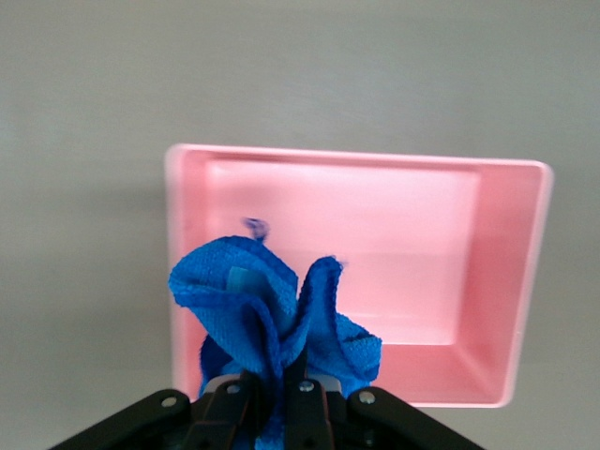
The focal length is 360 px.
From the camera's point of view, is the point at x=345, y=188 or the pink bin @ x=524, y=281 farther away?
the point at x=345, y=188
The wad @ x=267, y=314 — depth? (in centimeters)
12.5 centimeters
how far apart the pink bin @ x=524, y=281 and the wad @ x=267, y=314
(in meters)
0.301 meters
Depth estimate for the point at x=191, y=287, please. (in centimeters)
12.5 centimeters
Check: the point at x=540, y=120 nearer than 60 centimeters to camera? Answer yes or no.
yes
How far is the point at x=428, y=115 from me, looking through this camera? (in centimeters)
38.6 centimeters
